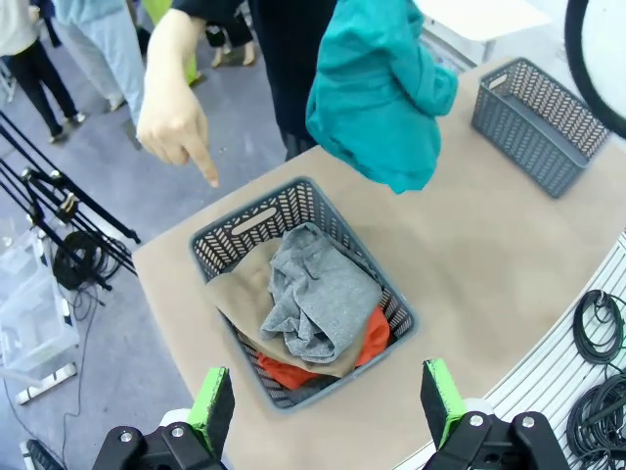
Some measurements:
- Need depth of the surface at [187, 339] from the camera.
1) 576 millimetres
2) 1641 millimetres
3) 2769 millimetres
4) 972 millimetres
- 1
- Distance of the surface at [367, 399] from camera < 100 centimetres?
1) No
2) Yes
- 2
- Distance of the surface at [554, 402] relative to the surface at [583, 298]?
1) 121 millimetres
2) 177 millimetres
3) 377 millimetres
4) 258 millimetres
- 4
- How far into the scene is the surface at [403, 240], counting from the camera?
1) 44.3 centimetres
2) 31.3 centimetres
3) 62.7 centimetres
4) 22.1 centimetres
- 3
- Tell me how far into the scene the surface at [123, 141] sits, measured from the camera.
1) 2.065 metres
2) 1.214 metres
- 1
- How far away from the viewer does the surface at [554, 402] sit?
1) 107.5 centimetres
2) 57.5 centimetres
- 2
